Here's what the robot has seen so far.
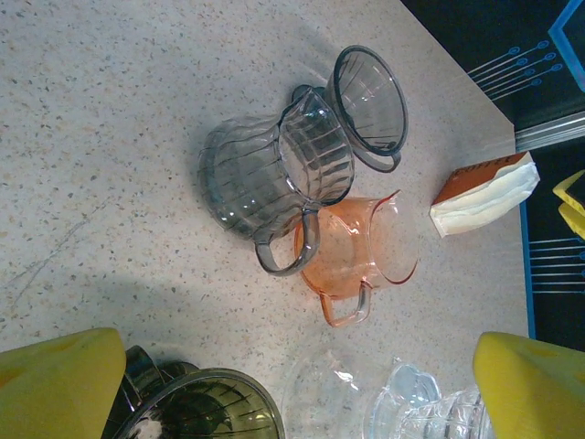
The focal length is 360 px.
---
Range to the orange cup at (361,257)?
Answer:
Looks like 29.2 cm.
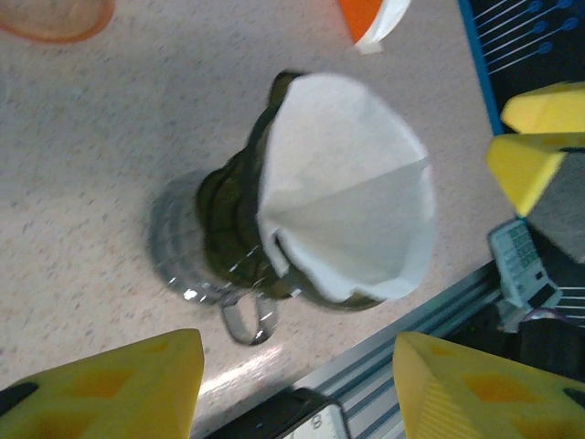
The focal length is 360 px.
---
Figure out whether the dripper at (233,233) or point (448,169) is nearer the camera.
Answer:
That's the dripper at (233,233).
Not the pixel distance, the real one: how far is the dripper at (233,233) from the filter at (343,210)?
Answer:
Around 6.7 cm, point to point.
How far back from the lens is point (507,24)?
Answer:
It's about 64.1 cm away.
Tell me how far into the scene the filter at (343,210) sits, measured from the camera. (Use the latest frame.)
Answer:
I'd estimate 18.6 cm.
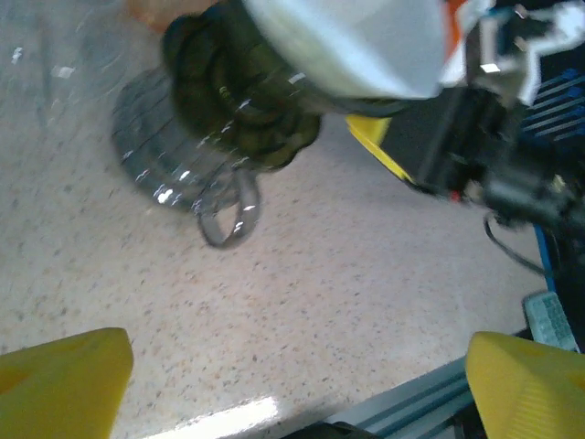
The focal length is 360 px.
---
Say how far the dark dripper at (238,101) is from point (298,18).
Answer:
Close to 8.4 cm.
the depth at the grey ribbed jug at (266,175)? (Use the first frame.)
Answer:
I'd estimate 24.3 cm.
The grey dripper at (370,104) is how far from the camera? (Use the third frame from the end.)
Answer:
That's 36.8 cm.
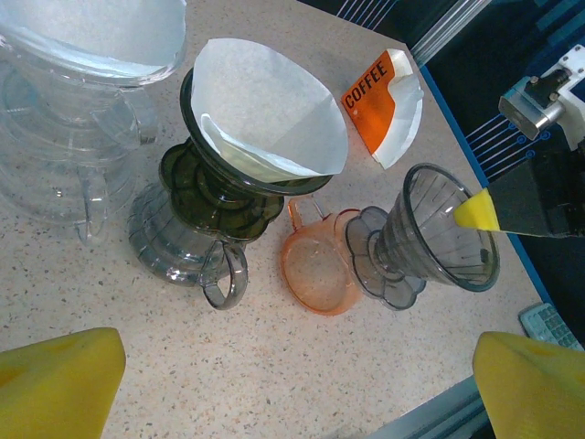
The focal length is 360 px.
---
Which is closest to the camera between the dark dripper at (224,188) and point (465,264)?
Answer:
I'd say the dark dripper at (224,188).
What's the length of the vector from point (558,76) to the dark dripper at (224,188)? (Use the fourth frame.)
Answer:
Looks like 25.6 cm.
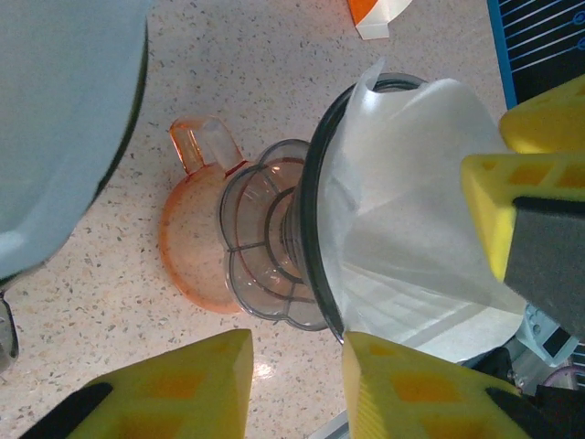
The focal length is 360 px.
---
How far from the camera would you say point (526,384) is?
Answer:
That's 49.4 cm.
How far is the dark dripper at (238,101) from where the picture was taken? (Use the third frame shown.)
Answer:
18.4 cm.
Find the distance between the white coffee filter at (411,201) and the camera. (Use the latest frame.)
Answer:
It's roughly 14.5 cm from the lens.
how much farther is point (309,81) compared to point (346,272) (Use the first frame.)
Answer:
About 9.6 cm.
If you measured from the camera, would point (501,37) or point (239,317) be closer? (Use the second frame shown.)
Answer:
Closer: point (239,317)
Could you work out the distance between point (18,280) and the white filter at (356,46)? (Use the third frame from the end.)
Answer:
Roughly 21.4 cm in a straight line.
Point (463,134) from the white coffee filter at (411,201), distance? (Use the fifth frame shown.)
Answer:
That's roughly 3.2 cm.
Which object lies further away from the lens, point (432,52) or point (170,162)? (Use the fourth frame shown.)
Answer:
Point (432,52).
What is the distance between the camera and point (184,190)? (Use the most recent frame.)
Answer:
Close to 23.8 cm.
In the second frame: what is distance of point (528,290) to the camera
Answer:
That's 56.7 cm.
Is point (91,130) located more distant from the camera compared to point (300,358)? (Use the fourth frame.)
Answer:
no
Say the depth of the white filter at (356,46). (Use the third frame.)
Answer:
Depth: 11.1 cm.
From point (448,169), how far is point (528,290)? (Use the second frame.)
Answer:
Straight line: 24.0 cm.
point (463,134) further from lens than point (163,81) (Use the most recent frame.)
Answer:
no
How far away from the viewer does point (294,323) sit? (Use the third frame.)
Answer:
Around 30.0 cm.
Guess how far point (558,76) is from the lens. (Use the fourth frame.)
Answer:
Close to 25.8 cm.
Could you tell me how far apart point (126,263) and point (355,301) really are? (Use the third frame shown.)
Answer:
Close to 21.0 cm.
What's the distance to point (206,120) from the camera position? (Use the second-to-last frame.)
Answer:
The depth is 17.4 cm.
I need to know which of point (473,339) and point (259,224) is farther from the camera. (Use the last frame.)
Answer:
Point (259,224) is further away.
